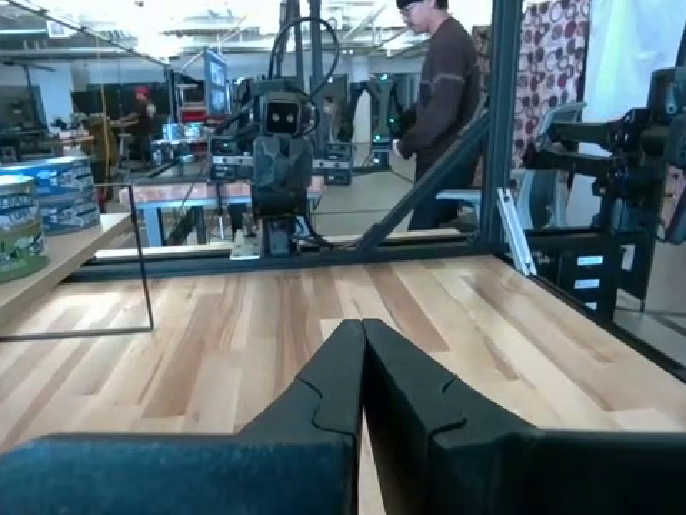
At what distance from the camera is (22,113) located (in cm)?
392.9

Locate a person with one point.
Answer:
(442,86)

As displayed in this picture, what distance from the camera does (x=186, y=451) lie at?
3.4 centimetres

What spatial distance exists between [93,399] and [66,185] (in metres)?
0.204

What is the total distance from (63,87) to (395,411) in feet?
15.835

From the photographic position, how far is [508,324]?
55.3 cm

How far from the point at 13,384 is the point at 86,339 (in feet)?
0.320

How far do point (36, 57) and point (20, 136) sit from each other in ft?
2.269

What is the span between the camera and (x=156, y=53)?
3.949 metres

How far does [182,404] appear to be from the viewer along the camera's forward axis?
1.360 ft

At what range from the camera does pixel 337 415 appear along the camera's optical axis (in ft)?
0.204

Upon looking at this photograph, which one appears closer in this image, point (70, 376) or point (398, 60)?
point (70, 376)

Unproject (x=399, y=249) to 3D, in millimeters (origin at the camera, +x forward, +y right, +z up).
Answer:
(796, 95, 13)

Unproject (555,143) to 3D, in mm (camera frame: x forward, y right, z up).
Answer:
(989, 444, 238)

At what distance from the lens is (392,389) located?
0.076m

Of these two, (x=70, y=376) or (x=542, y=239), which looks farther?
(x=542, y=239)

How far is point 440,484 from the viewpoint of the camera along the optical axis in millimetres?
56

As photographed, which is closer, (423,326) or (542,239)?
(423,326)
